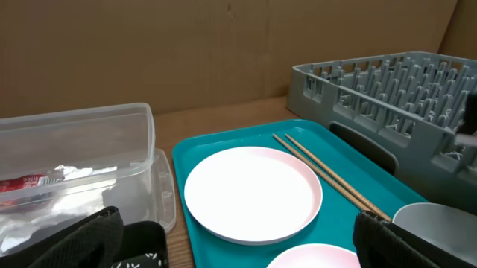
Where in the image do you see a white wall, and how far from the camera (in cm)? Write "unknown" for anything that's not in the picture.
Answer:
unknown
Give the pixel coordinates of a plate. Write "unknown" for anything that's not in the picture.
Answer:
(253, 191)
